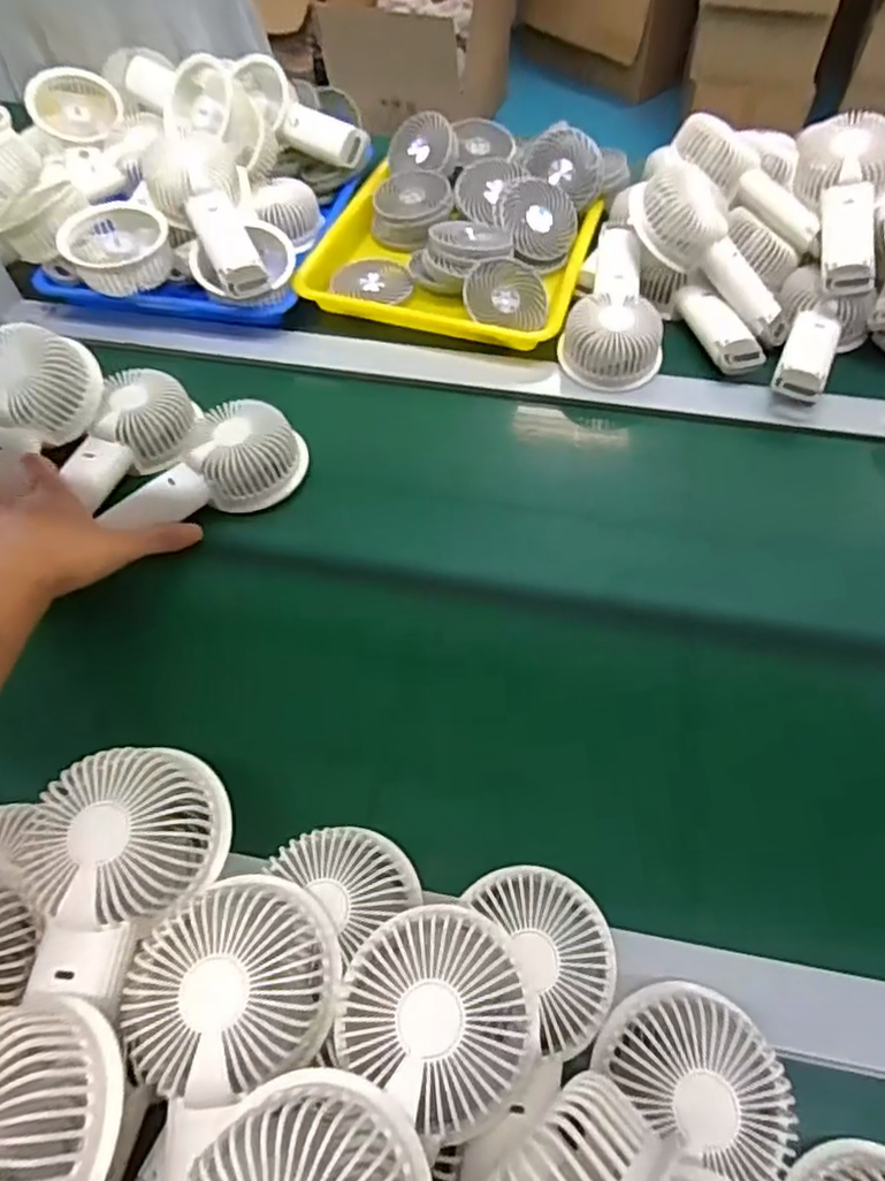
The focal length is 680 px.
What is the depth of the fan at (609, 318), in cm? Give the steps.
Edges: (634, 232), (575, 383)
Real size ≈ 14.3 cm
Size in the image = √((634 − 575)² + (383 − 232)²) = 162 px
Depth = focal length × real size / size in the image = 680 × 14.3 / 162 = 60.0 cm
